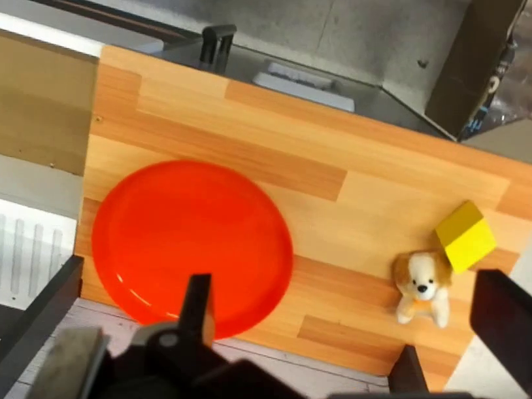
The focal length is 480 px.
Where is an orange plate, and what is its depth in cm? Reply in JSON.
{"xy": [192, 242], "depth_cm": 45.4}
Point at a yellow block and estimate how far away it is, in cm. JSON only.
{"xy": [466, 238], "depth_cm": 39.6}
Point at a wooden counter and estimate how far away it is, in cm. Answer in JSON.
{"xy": [395, 203], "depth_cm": 42.3}
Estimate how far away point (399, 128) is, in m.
0.40
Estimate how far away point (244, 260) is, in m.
0.45
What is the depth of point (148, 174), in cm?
43.9
